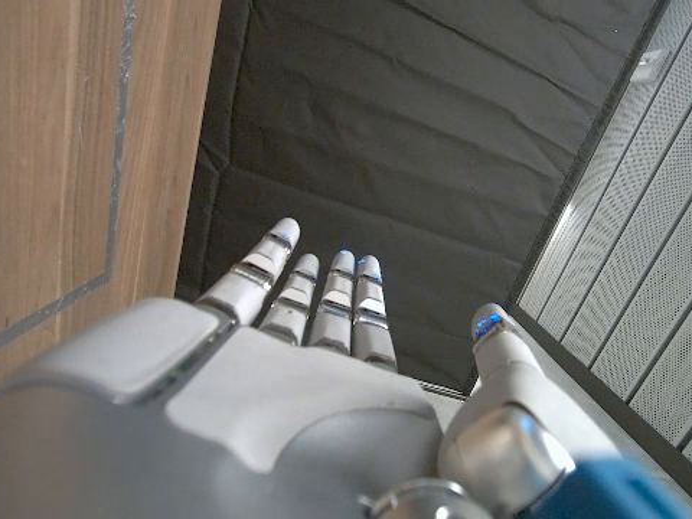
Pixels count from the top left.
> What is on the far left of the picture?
It is a brown wood-grain surface with a grey strip along it.
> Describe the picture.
A pale robotic hand with extended fingers is seen up close, with a wood-grain surface on the left, creased dark fabric behind it and perforated light-coloured panels on the right.
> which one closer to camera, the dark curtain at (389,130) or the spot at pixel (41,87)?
The spot at pixel (41,87)
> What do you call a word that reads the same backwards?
It is called a palindrome.
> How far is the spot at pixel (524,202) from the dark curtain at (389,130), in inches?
14.0 inches
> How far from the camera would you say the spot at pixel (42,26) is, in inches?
12.7 inches
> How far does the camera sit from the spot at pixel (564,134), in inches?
27.1 inches
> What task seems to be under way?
No clear task is visible; the robot hand is just held open and empty.
